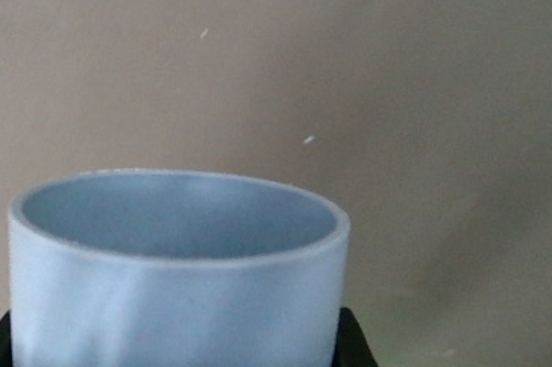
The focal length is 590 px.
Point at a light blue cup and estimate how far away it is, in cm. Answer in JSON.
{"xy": [176, 302], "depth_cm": 10.4}
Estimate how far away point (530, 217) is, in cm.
65.2
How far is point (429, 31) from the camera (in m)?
0.530
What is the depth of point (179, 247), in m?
0.173
